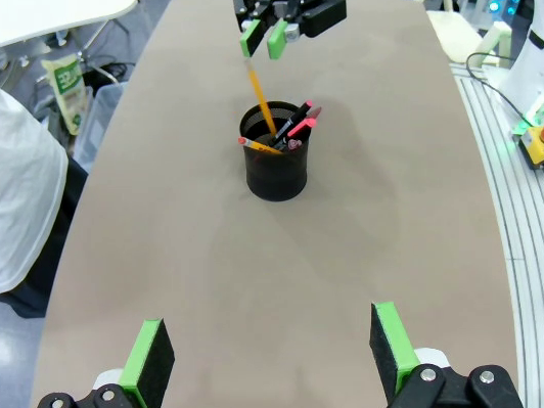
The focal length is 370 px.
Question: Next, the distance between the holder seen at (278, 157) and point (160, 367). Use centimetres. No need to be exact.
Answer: 31 centimetres

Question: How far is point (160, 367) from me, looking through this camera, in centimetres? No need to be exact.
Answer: 13 centimetres

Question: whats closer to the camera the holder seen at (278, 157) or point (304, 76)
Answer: the holder seen at (278, 157)

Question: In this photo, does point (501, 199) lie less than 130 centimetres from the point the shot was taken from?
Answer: yes

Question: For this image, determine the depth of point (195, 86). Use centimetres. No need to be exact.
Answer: 61 centimetres

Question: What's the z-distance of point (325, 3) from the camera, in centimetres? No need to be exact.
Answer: 37 centimetres

